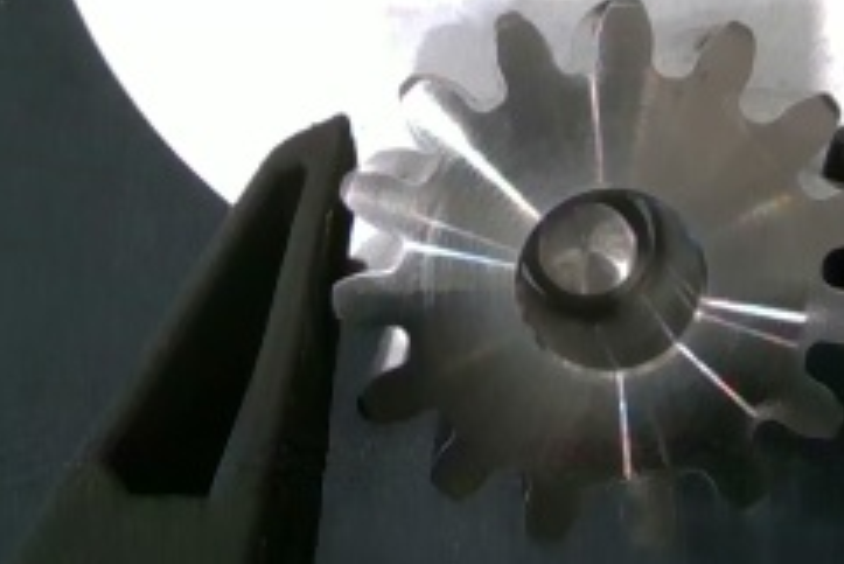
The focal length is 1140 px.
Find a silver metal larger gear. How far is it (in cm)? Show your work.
Location: (614, 225)
Edges: (573, 71), (646, 478)
Size in pixels = sqrt((646 - 573)^2 + (478 - 71)^2) = 413 px
Physical size ≈ 3.7 cm
Distance from the camera = focal length * physical size / size in pixels = 1140 * 3.7 / 413 = 10.2 cm
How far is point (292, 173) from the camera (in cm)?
10.6
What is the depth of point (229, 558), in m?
0.073
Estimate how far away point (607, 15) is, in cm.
9.9
